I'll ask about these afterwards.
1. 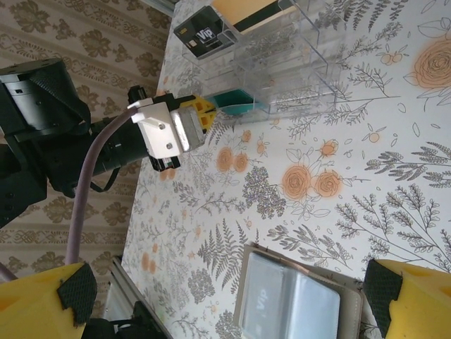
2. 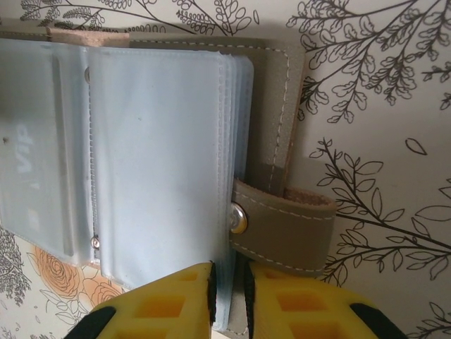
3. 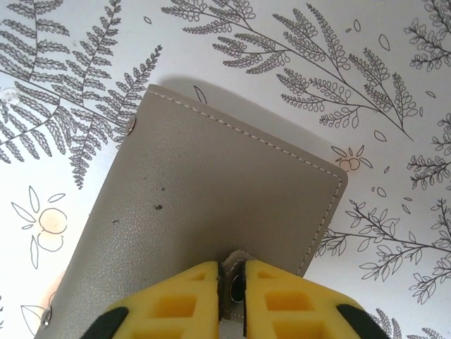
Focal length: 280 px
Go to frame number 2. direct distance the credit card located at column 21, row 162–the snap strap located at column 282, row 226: 12 centimetres.
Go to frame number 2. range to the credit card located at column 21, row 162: 13 centimetres.
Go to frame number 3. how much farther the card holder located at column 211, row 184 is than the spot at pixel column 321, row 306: 3 centimetres.
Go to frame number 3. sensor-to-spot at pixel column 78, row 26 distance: 10 centimetres.
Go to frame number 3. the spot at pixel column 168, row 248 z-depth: 9 centimetres.
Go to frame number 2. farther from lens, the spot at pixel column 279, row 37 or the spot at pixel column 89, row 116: The spot at pixel column 89, row 116.
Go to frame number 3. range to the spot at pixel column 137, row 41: 10 centimetres.
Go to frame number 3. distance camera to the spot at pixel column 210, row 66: 10 centimetres.
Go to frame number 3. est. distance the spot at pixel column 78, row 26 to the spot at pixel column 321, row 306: 12 centimetres.
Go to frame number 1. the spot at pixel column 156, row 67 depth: 78 centimetres.
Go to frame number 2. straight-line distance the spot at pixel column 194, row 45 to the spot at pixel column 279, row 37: 3 centimetres.
